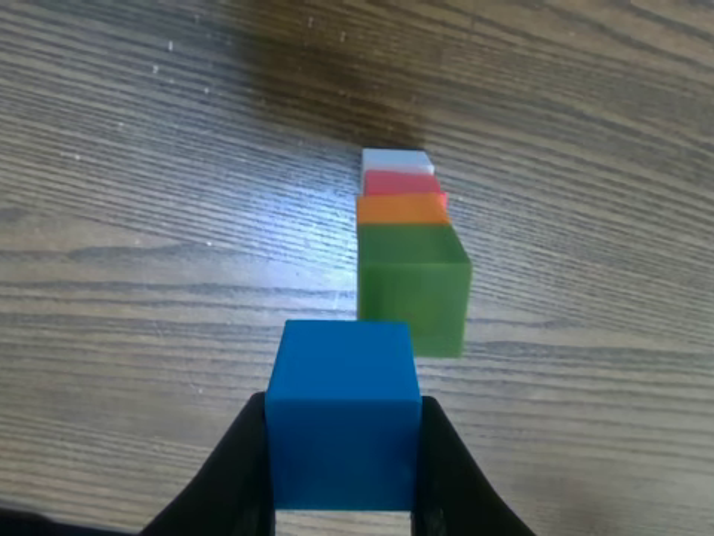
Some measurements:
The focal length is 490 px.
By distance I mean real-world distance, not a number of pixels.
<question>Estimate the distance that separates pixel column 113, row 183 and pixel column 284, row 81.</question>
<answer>3 in.</answer>
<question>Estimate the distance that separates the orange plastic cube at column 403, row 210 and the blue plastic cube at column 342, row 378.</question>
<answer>3 in.</answer>
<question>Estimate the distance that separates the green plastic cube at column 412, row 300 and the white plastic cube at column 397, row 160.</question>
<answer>3 in.</answer>
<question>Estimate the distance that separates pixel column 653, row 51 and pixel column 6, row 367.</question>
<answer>13 in.</answer>
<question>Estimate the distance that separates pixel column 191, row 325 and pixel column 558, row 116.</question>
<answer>7 in.</answer>
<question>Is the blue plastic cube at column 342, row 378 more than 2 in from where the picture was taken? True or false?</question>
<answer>True.</answer>
